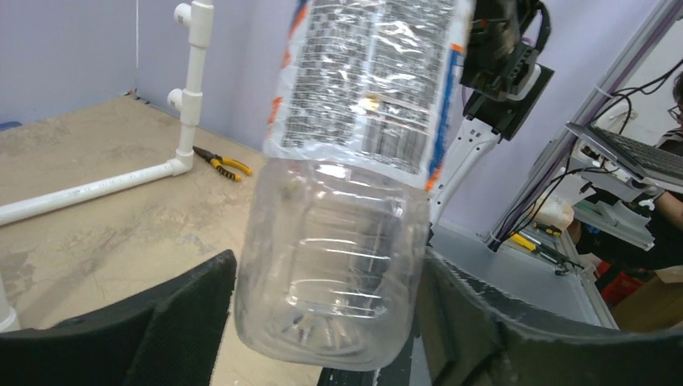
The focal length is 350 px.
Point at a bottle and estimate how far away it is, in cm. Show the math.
Position in the image: (335, 239)
Opposite edges: (269, 159), (425, 190)
Apparent size = sqrt((425 - 269)^2 + (190 - 159)^2) = 159 px
Actual size: about 5.0 cm
Distance = focal length * actual size / apparent size = 350 * 5.0 / 159 = 11.0 cm
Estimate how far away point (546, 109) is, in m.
0.725
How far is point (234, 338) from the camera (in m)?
0.472
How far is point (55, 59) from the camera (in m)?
0.699
